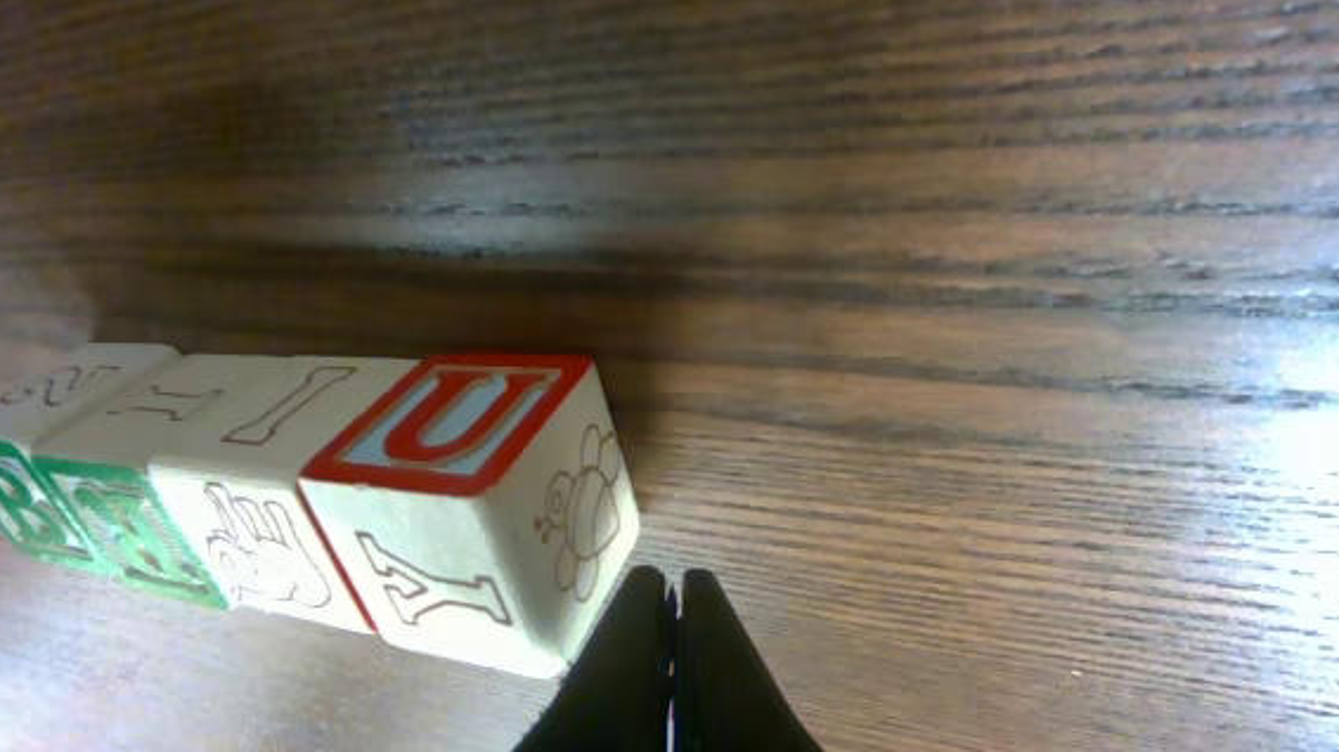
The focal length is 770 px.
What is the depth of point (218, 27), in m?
0.104
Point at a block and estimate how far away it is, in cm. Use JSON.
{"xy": [467, 488], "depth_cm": 8.6}
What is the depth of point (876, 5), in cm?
7.3
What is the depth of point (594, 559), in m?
0.105
